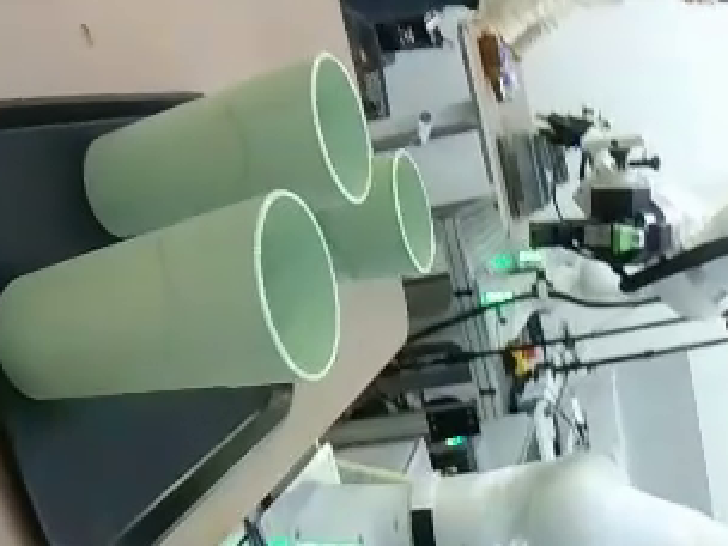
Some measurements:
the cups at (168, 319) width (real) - 2.8 inches
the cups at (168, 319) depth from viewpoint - 14.0 inches
